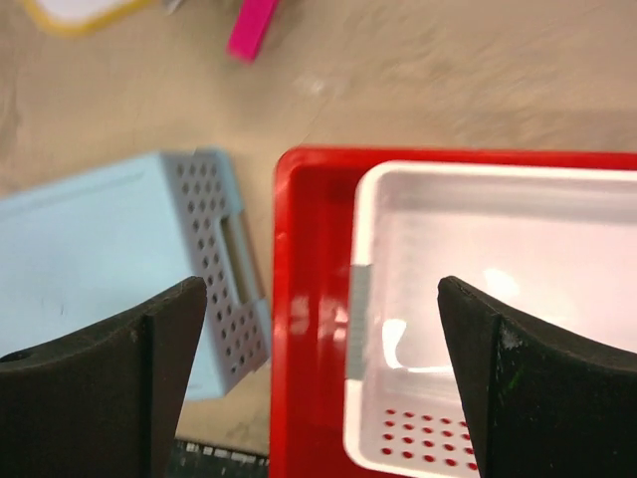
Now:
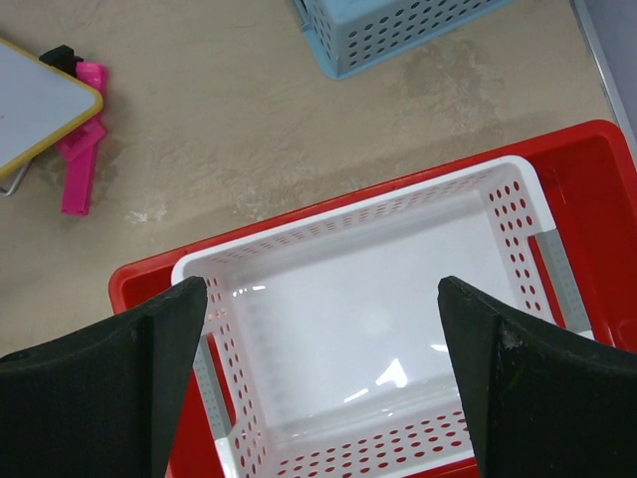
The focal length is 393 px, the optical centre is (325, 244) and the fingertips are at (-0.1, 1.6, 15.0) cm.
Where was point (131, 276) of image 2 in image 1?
[304, 163]
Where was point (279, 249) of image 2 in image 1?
[464, 184]
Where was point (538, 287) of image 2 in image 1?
out of view
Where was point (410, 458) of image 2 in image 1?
out of view
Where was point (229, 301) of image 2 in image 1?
[389, 224]
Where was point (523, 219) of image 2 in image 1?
out of view
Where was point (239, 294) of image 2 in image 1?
[402, 219]
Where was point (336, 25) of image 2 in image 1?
out of view
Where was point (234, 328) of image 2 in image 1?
[384, 257]
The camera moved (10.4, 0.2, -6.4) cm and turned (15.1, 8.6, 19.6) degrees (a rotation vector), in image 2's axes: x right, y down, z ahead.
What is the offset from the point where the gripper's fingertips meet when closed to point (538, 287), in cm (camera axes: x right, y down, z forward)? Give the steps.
Same point in image 1: out of view, so can't triangulate
Depth: about 32.7 cm
Right of the camera: about 18.0 cm
Down from the camera: about 3.6 cm
From the fingertips = (right, down, depth) - fingertips = (18.0, 3.6, 32.7) - (-0.1, 1.6, 15.0) = (18.1, 2.0, 17.7) cm
If I closed now, would that point be between the fingertips? no
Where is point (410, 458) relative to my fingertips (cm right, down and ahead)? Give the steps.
Same point in image 1: out of view, so can't triangulate
Depth: about 29.9 cm
Right of the camera: about 6.6 cm
Down from the camera: about 16.5 cm
From the fingertips = (right, down, depth) - fingertips = (6.6, 16.5, 29.9) - (-0.1, 1.6, 15.0) = (6.7, 14.9, 14.9) cm
If I closed now, would that point be between the fingertips? no
